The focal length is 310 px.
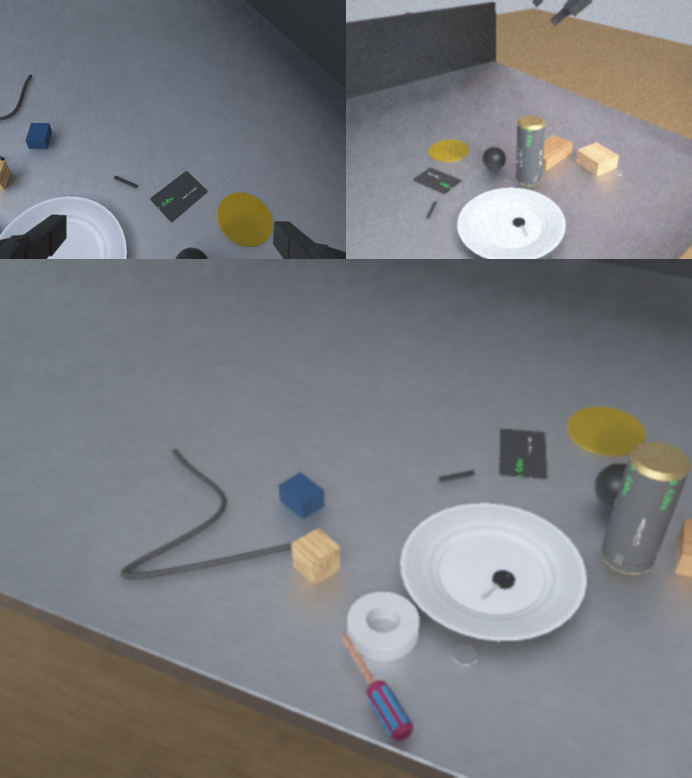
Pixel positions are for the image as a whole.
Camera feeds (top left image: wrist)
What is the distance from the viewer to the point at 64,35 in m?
0.760

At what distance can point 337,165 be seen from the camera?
59.2 centimetres

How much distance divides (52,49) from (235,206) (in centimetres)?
54.1

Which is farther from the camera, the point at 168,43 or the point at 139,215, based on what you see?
the point at 168,43

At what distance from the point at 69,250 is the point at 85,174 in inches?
5.03

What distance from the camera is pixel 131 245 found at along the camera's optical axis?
45.5 cm

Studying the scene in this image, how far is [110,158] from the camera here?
54.7 centimetres

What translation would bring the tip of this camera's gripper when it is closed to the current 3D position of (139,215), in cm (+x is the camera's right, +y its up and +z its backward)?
(-5.2, -9.1, -34.8)

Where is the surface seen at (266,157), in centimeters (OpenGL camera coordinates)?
(17.8, -5.3, -58.6)

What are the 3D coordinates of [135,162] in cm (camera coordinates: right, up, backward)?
(-6.7, -6.0, -54.7)

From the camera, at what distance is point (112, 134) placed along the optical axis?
0.581 metres

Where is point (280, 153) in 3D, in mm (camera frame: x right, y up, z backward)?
(208, -46, -596)

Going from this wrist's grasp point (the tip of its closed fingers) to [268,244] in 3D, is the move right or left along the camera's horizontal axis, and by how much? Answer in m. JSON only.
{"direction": "right", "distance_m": 0.150}

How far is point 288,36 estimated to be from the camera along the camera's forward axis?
33.89 inches

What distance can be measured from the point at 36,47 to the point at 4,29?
11.0cm

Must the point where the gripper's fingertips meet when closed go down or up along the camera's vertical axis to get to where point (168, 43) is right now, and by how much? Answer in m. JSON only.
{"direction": "up", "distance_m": 0.264}

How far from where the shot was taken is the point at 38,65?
68.2cm

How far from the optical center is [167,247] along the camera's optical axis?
458 millimetres

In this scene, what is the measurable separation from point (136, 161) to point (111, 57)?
11.78 inches

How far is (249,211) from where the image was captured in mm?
505

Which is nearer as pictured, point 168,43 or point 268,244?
point 268,244

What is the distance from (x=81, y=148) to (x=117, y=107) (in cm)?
11.7

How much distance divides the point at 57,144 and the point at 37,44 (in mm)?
303
